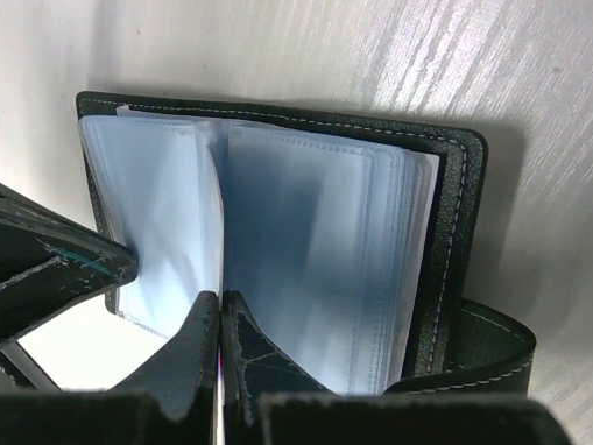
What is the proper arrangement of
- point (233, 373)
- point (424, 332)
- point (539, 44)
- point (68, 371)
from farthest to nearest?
point (68, 371)
point (424, 332)
point (539, 44)
point (233, 373)

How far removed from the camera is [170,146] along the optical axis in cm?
16.9

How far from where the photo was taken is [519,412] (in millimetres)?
35

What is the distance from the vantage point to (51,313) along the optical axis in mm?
182

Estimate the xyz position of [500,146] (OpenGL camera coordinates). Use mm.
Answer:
(47, 18, -126)

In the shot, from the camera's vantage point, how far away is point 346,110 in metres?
0.14

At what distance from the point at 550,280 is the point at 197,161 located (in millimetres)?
105

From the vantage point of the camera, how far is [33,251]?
0.558ft

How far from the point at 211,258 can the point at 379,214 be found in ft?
0.21

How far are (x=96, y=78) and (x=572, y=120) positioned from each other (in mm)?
167

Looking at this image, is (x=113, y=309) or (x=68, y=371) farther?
(x=68, y=371)

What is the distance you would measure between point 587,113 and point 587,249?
30 mm

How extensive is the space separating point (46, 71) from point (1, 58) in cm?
3.9

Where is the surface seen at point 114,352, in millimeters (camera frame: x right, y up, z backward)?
(-94, -67, -247)

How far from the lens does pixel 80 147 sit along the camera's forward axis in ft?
0.71

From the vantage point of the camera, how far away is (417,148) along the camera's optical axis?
0.423ft

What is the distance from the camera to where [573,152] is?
118mm

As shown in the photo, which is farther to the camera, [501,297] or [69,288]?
[69,288]

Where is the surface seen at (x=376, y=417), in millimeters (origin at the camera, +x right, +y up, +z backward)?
(5, -13, -33)

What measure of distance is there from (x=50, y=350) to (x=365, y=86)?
25.2cm

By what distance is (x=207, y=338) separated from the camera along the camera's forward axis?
10.1cm

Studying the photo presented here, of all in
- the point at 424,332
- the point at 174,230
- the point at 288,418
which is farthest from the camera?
the point at 174,230

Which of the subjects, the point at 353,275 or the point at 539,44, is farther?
the point at 353,275
